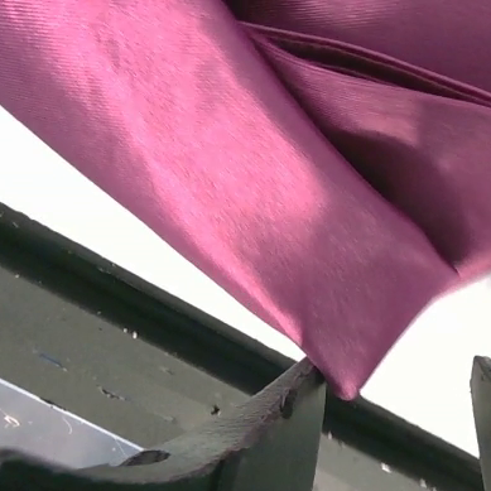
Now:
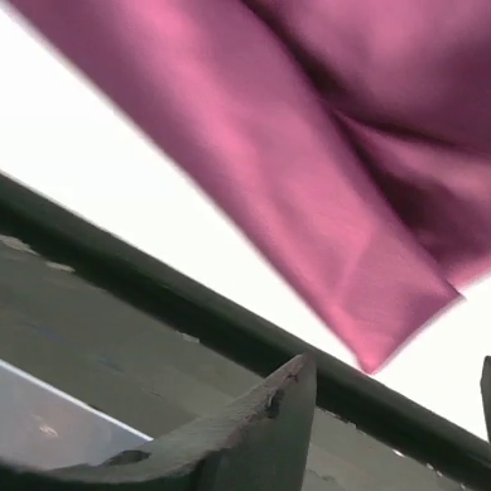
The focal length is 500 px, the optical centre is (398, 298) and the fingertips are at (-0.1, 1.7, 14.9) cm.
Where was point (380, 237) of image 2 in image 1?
[342, 211]
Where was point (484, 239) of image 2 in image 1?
[482, 230]
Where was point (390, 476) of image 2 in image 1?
[378, 490]
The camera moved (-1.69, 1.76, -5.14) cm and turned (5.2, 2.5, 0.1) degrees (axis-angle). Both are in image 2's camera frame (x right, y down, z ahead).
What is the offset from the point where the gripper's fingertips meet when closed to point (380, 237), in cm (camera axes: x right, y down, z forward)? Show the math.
Same point in image 1: (342, 211)
Lens distortion: small
Corrected for the turn = (342, 211) rotated by (-5.2, -2.5, -0.1) degrees = (320, 257)
Shift in x = 320 - 380 = -60 px
Pixels from centre = 320 - 398 = -78 px
Depth = (focal length × move right - pixels from centre × move ahead) / shift = (500 × (-1.69) - (-78) × (-5.14)) / (-60) = (-845 - 400.92) / (-60) = -1245.92 / (-60) = 20.8 cm
Right of the camera = (x - centre x) × depth / focal length = (380 - 398) × 20.8 / 500 = -0.7 cm
Down from the camera = (y - centre y) × depth / focal length = (237 - 298) × 20.8 / 500 = -2.5 cm
Offset = (right, down, depth) - fingertips = (-0.7, -2.5, 20.8) - (-0.1, 1.7, 14.9) = (-0.6, -4.2, 5.9) cm
Would the fingertips close on that exact spot? no
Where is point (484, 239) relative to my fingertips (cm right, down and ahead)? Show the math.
Same point in image 1: (482, 230)
Lens distortion: small
Corrected for the turn = (482, 230) rotated by (-5.2, -2.5, -0.1) degrees = (459, 276)
Shift in y = 276 - 239 = 37 px
Pixels from centre = 276 - 298 = -22 px
Depth = (focal length × move down - pixels from centre × move ahead) / shift = (500 × 1.76 - (-22) × (-5.14)) / 37 = (880 - 113.08) / 37 = 766.92 / 37 = 20.7 cm
Right of the camera = (x - centre x) × depth / focal length = (484 - 398) × 20.7 / 500 = 3.6 cm
Down from the camera = (y - centre y) × depth / focal length = (239 - 298) × 20.7 / 500 = -2.4 cm
Offset = (right, down, depth) - fingertips = (3.6, -2.4, 20.7) - (-0.1, 1.7, 14.9) = (3.7, -4.1, 5.8) cm
Would the fingertips close on that exact spot? no
